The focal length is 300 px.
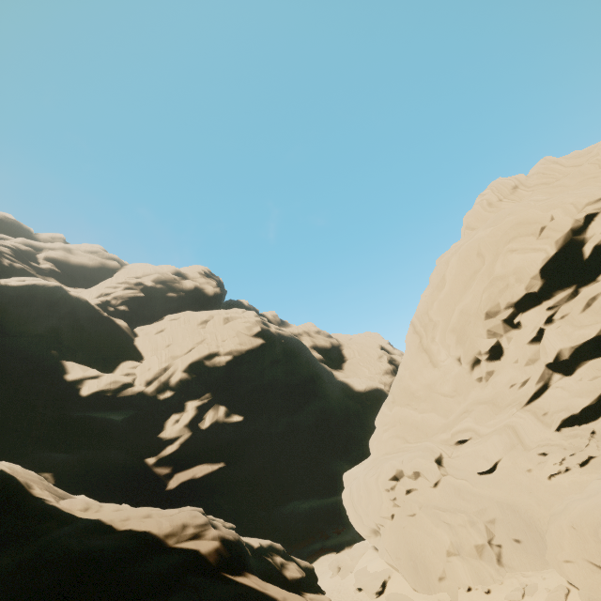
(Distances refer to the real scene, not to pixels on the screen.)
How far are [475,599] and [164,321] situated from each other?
187 ft

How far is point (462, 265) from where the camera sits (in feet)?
80.0

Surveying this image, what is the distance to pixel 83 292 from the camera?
2426 inches

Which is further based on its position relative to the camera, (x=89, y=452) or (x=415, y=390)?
(x=89, y=452)

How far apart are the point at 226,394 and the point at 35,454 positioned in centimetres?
2160

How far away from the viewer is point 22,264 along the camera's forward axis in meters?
60.6

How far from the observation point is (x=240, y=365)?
158 feet

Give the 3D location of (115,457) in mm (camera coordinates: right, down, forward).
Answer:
(-20744, 17682, 33781)

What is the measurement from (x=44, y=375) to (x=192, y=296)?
35.8 m

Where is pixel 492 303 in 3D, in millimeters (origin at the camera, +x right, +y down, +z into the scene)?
(12691, 217, 19859)

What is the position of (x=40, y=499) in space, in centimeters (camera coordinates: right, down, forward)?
(-776, 594, 898)

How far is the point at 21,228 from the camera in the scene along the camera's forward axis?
260ft

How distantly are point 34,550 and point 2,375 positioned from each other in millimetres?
42929

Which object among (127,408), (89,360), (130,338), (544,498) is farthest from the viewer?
(130,338)

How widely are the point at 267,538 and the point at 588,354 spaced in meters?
40.4

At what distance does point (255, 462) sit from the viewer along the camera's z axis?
43125 mm

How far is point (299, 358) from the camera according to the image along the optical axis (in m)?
59.3

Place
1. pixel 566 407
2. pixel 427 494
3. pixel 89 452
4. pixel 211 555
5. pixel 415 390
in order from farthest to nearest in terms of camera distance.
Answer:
pixel 89 452 → pixel 415 390 → pixel 427 494 → pixel 566 407 → pixel 211 555

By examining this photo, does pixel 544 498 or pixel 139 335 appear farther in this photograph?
pixel 139 335

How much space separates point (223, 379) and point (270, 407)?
29.6 feet

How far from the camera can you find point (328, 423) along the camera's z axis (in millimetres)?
56844

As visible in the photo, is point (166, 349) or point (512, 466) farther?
point (166, 349)

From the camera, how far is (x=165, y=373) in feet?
145
